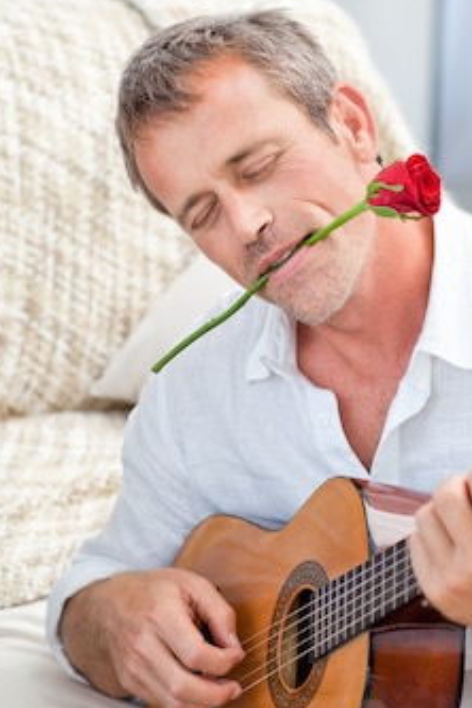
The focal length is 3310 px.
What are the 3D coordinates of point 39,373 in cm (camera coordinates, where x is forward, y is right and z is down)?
(430, -26, 2)

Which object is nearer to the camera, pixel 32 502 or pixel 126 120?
pixel 126 120

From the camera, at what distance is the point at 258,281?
2767mm

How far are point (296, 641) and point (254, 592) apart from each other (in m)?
0.15

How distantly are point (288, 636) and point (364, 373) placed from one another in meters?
0.26

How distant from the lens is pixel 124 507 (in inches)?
124

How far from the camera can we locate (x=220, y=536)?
117 inches

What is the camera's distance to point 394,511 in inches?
103

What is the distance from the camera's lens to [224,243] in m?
2.82

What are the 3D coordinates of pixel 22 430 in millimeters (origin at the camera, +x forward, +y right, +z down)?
(4231, -274, 98)

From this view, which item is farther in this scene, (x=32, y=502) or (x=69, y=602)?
(x=32, y=502)

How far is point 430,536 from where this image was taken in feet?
7.47

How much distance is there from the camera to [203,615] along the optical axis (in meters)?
2.92

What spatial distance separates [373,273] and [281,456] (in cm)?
20

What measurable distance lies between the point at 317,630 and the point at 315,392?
284 mm

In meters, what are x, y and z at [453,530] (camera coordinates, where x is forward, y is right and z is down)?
(2.24, 0.15, 0.12)

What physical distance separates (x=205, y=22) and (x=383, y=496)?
51 cm

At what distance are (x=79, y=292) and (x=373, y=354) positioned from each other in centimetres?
146

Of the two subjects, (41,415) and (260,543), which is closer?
(260,543)

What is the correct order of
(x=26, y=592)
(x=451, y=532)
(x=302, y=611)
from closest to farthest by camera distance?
(x=451, y=532), (x=302, y=611), (x=26, y=592)

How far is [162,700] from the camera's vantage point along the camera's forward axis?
9.58 feet

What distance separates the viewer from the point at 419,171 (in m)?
2.53

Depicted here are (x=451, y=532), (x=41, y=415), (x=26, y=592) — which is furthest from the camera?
(x=41, y=415)
